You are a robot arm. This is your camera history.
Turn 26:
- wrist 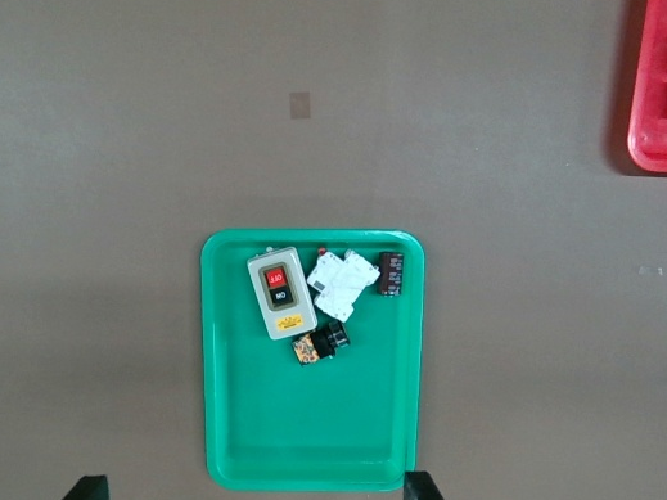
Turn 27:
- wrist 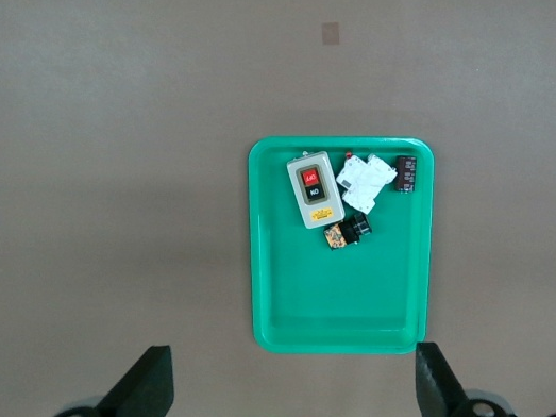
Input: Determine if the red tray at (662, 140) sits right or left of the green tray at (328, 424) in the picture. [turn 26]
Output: right
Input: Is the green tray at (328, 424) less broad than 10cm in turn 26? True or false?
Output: false
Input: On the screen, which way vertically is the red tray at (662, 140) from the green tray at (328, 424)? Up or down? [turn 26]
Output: up
